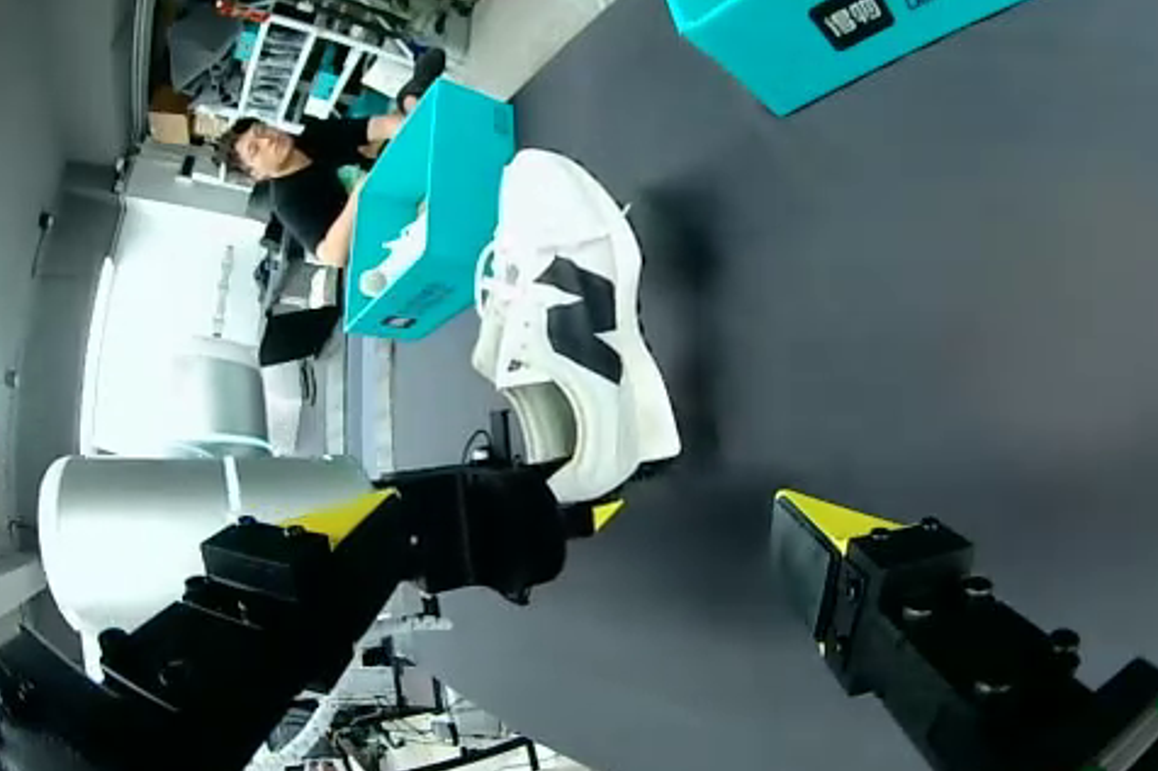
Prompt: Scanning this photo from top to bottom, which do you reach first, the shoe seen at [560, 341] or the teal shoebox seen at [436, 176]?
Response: The teal shoebox

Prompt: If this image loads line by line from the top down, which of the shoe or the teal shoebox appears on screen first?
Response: The teal shoebox

